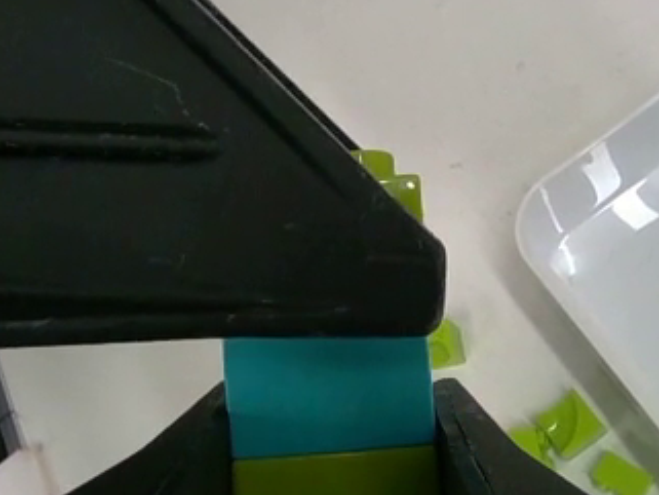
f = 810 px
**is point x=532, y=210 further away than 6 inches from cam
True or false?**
true

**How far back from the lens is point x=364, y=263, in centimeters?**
10.3 centimeters

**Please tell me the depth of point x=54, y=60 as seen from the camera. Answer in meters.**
0.098 meters

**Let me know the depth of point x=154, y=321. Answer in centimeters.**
10.0 centimeters

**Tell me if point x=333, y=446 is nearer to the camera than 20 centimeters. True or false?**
true

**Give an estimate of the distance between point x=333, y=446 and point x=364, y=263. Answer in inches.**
1.3 inches

